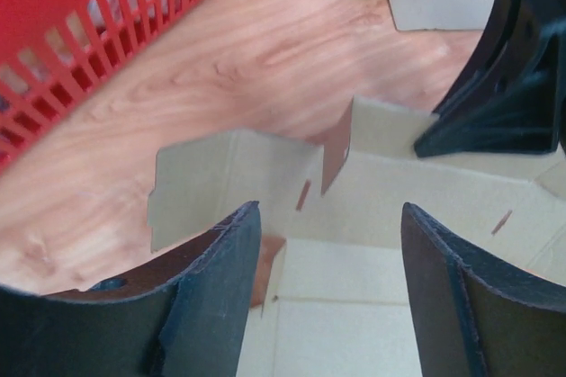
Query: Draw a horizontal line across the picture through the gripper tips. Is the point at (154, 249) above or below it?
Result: Below.
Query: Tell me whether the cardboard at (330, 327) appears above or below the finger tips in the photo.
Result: Below.
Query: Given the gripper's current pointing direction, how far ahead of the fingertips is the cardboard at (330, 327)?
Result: 0.7 inches.
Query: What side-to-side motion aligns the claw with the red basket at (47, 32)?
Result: 6.4 inches left.
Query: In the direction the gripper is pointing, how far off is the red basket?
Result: 4.6 inches.
